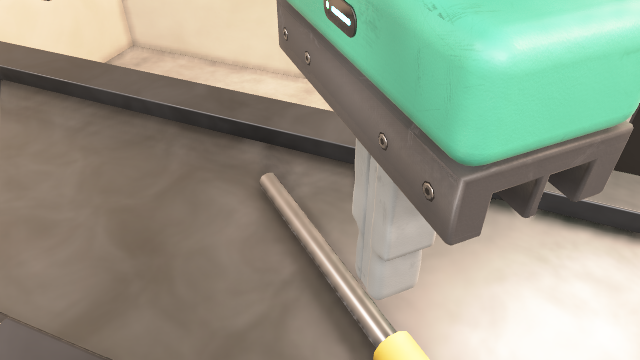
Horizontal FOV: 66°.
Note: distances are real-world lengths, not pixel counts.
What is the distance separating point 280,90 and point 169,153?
5.583 ft

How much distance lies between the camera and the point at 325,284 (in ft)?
1.109

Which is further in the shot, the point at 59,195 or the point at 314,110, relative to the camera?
the point at 314,110

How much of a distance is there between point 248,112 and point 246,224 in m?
0.134

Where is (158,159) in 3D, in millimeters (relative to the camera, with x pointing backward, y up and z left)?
(-448, 19, 147)

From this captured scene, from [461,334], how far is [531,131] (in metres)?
0.244

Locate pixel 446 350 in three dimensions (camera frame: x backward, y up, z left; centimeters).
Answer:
(-29.9, -10.4, -7.7)

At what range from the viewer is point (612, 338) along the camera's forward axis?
30.6 cm

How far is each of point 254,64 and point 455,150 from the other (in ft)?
7.373

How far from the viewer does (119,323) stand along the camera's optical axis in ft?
1.030

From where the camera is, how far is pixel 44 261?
1.161 ft

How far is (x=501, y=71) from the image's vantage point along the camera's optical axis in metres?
0.082

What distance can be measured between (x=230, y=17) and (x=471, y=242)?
200.4 cm

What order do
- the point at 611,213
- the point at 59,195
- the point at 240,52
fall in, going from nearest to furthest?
1. the point at 611,213
2. the point at 59,195
3. the point at 240,52

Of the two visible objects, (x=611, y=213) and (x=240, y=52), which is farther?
(x=240, y=52)

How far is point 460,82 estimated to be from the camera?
0.087m

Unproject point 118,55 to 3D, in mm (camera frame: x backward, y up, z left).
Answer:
(-2381, 604, 977)

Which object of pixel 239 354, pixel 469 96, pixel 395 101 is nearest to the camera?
pixel 469 96

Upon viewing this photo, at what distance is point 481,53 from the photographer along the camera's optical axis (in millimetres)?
82

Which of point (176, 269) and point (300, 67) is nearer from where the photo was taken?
point (300, 67)

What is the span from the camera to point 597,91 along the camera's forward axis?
9.5 cm

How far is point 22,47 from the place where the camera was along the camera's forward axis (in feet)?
1.918

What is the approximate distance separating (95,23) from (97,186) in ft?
6.881
